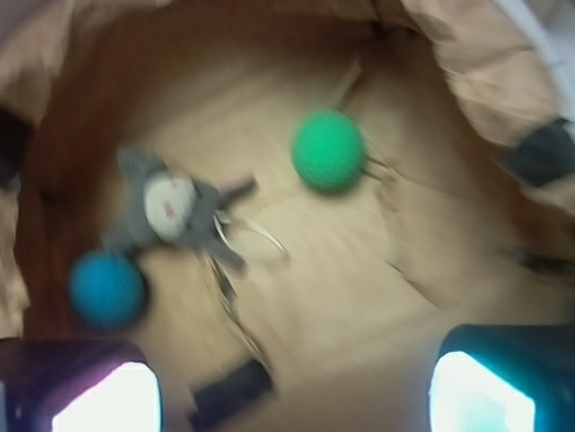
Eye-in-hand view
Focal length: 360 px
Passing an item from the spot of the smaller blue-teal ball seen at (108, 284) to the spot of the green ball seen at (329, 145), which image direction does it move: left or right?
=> right
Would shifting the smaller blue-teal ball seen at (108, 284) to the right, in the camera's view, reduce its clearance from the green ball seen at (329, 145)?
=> yes
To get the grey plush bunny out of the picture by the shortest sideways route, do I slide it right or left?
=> left
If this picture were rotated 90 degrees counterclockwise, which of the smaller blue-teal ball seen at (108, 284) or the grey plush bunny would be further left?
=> the grey plush bunny
